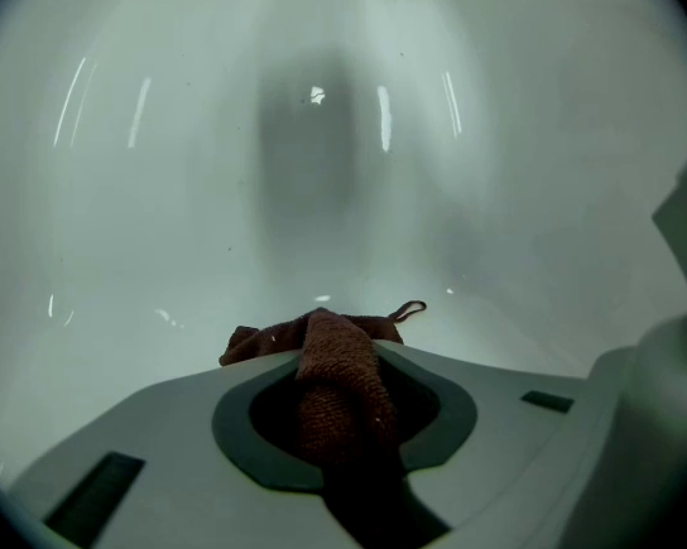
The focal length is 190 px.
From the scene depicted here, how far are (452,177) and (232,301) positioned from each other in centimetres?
21.0

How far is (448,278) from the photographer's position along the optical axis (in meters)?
0.158

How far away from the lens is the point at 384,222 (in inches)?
5.71

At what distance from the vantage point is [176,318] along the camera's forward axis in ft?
0.398

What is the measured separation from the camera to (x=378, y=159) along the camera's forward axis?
0.436ft

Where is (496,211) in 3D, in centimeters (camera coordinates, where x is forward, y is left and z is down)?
(14.5, -14.4, -5.5)

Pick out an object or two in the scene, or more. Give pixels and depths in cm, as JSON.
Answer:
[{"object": "brown cloth", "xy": [339, 375], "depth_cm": 7.7}, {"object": "tub wall", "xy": [311, 158], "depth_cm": 12.6}]

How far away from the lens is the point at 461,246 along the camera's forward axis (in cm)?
15.3

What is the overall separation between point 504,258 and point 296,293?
7.65 inches

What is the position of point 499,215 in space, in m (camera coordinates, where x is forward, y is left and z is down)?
(0.145, -0.147, -0.052)

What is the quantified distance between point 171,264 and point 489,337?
0.289 m

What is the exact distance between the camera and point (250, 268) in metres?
0.138

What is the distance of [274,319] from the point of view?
0.144 meters

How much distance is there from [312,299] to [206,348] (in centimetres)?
9.3

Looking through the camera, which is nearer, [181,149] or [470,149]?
[181,149]

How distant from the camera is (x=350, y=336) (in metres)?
0.098

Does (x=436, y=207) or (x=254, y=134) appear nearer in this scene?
(x=254, y=134)
